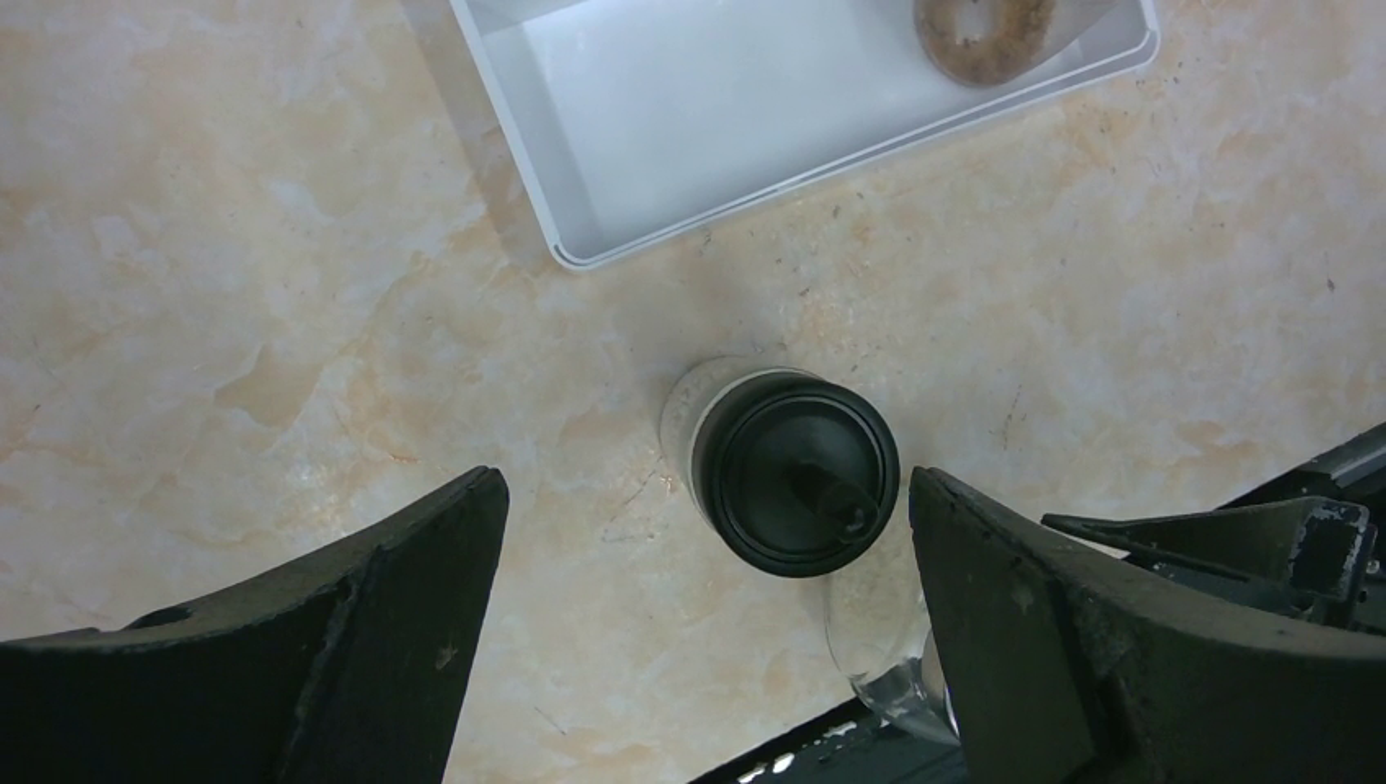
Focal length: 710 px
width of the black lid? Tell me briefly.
About 6.4 cm, judging by the image.
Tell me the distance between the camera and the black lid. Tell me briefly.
21.2 cm, roughly.
